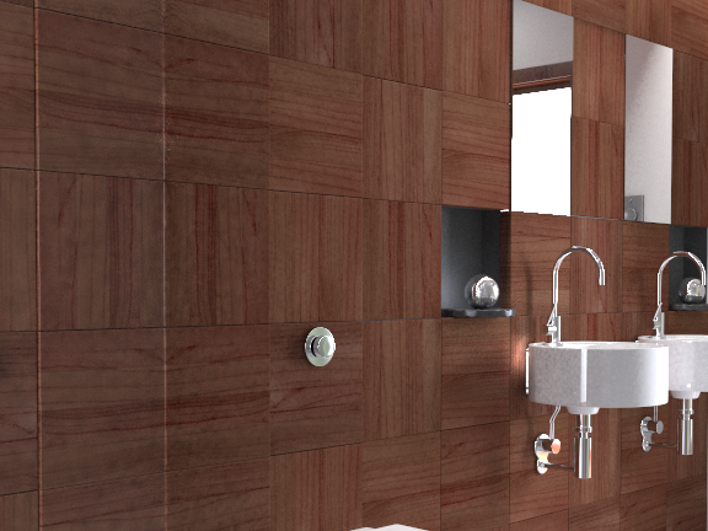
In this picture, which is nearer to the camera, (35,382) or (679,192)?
(679,192)

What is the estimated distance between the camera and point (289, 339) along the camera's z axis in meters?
2.10

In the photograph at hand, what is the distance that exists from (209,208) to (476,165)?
0.71 meters

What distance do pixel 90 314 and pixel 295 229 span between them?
1.62 ft

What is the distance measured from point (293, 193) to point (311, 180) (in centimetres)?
6

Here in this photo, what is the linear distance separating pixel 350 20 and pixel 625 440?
0.91 m

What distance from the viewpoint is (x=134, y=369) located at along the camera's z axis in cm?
234

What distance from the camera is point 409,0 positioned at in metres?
1.89

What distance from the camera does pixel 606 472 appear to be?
1590 millimetres

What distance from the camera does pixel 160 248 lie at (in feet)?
7.85

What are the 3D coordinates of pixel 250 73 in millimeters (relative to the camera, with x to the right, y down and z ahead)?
(-204, -380, 2198)

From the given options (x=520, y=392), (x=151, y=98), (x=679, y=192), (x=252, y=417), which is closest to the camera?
(x=679, y=192)

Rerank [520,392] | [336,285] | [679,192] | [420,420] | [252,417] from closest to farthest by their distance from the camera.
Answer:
1. [679,192]
2. [520,392]
3. [420,420]
4. [336,285]
5. [252,417]

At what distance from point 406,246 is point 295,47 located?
0.48 m

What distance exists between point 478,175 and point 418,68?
23 cm

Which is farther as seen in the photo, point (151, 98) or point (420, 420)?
point (151, 98)

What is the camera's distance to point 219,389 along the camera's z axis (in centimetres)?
226

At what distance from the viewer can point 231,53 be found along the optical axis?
2.24 meters

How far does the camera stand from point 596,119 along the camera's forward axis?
162 cm

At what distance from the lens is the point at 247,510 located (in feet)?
7.19

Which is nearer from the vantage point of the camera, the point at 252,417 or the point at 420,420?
the point at 420,420

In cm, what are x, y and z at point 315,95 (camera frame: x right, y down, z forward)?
(-7, -32, 206)

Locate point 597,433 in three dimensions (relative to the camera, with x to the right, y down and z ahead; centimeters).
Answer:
(36, 25, 160)
